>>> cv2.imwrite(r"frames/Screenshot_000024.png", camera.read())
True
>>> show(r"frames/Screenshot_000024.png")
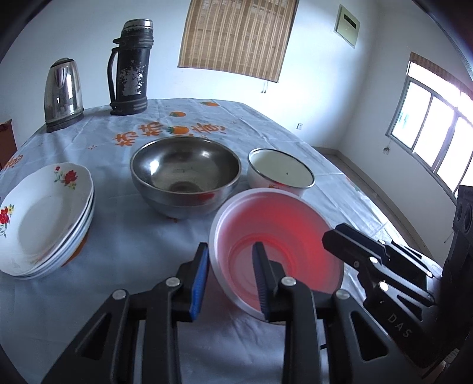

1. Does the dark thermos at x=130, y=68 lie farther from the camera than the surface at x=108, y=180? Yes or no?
yes
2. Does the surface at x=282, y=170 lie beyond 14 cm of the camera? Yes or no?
yes
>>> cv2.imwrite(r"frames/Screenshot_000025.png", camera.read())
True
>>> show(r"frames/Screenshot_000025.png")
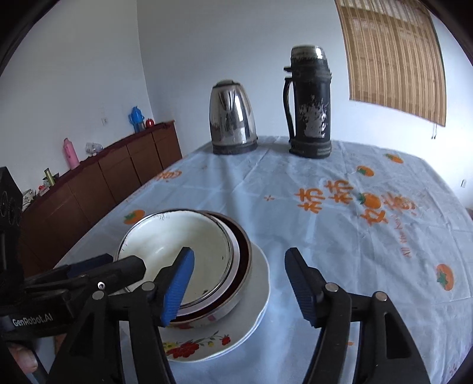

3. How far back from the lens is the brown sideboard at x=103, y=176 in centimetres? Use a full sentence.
The estimated depth of the brown sideboard at x=103, y=176 from the camera is 149 cm.
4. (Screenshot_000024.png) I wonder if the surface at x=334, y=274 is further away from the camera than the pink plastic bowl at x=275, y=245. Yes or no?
no
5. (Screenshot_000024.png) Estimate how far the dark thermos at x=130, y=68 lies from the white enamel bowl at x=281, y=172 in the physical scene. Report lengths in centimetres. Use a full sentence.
Going straight from the white enamel bowl at x=281, y=172 to the dark thermos at x=130, y=68 covers 52 cm.
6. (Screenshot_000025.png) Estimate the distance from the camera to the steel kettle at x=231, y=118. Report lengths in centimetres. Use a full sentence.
The steel kettle at x=231, y=118 lies at roughly 53 cm from the camera.
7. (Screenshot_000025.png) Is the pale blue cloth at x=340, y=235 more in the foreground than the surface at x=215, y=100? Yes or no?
yes
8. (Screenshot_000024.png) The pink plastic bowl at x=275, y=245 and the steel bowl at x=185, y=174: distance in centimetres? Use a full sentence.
The steel bowl at x=185, y=174 lies at a distance from the pink plastic bowl at x=275, y=245 of about 14 cm.
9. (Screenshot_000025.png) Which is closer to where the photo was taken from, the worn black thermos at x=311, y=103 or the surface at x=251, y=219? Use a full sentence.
Comparing the worn black thermos at x=311, y=103 with the surface at x=251, y=219, the nearer to the camera is the surface at x=251, y=219.
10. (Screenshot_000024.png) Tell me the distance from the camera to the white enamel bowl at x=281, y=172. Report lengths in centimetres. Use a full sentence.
The distance from the camera to the white enamel bowl at x=281, y=172 comes out to 31 cm.
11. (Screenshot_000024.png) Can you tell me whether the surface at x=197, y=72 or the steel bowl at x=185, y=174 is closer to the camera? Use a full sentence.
Of the surface at x=197, y=72 and the steel bowl at x=185, y=174, the one in front from the camera's view is the steel bowl at x=185, y=174.
